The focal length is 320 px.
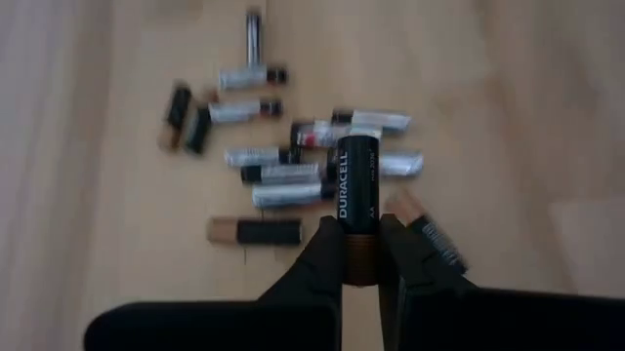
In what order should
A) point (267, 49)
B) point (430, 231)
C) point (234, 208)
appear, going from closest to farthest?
point (430, 231)
point (234, 208)
point (267, 49)

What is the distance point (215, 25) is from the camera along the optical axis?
0.218m

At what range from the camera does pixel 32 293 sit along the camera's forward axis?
0.571 ft

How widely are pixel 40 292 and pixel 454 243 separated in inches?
8.89

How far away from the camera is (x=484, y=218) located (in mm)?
162

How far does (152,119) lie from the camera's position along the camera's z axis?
0.657ft

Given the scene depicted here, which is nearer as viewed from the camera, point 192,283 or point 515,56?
point 192,283

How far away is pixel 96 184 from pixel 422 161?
0.192 m

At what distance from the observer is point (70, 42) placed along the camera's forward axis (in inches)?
8.97

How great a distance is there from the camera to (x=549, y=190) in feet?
0.534

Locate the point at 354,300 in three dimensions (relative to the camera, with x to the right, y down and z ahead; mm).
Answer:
(19, 61, 156)

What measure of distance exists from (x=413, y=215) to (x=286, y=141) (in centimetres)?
8.2

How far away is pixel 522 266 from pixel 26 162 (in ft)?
0.968

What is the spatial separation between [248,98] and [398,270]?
0.159 metres

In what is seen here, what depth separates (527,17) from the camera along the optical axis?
0.639 ft

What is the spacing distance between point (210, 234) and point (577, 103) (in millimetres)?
215

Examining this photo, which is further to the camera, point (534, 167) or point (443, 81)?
point (443, 81)

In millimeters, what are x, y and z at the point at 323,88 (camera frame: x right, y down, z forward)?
(6, -55, 194)

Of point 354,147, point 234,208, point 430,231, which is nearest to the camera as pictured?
point 354,147

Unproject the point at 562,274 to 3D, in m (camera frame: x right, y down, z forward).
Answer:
(0.119, 0.046, 0.150)

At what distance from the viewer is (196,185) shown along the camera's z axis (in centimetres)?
18.3

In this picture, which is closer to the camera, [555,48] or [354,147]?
[354,147]

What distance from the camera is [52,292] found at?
17.3 centimetres
